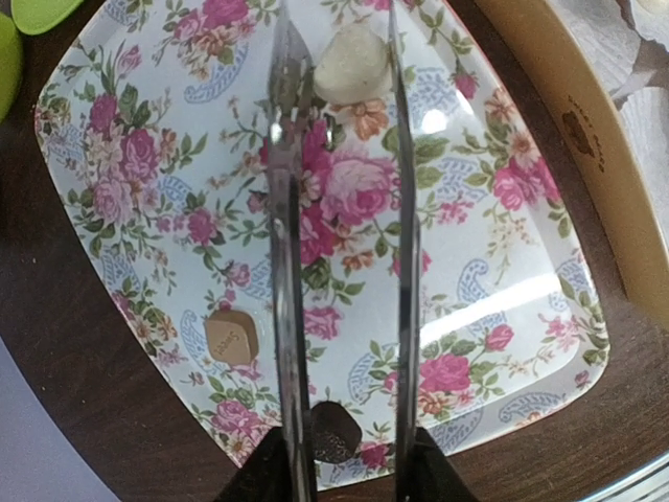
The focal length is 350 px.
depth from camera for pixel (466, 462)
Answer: about 177 mm
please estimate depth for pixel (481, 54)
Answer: about 106 mm
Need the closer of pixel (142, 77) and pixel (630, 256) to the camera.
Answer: pixel (630, 256)
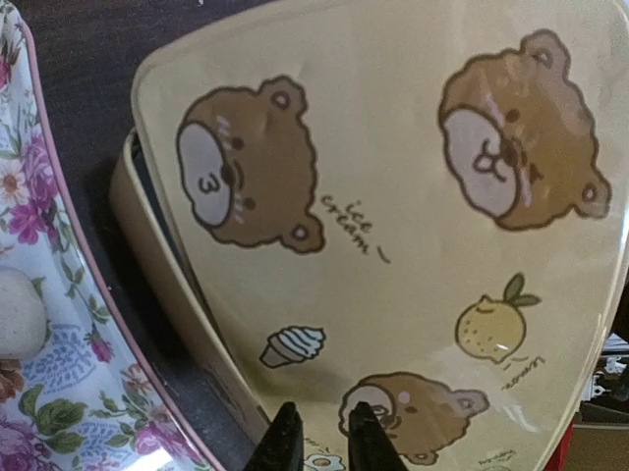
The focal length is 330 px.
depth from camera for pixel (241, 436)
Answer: about 136 mm
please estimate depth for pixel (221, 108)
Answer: about 64 mm
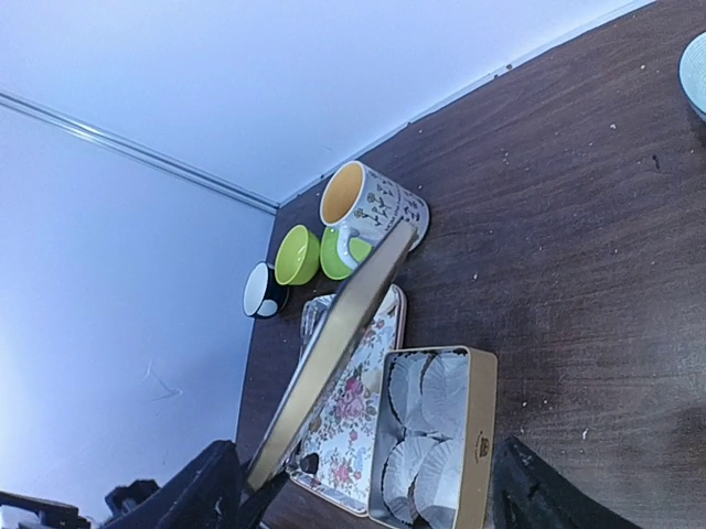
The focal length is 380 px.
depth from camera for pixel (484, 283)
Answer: about 390 mm
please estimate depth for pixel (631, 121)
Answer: about 292 mm
